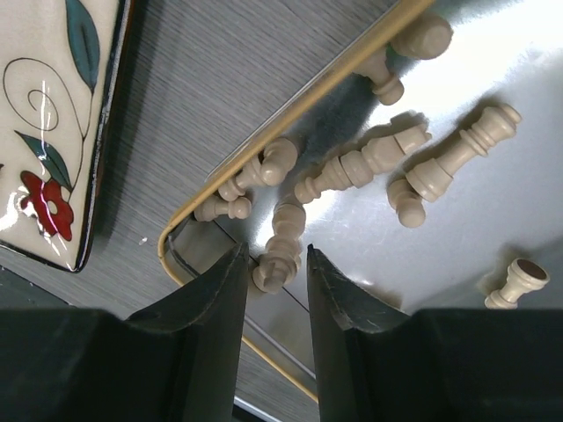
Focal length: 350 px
depth of point 243,383:
27.5 centimeters
depth of point 24,265:
24.7 centimeters
depth of point 442,106:
14.9 centimeters
depth of point 447,226:
17.6 centimeters
depth of point 413,297:
20.2 centimeters
depth of point 364,76:
14.8 centimeters
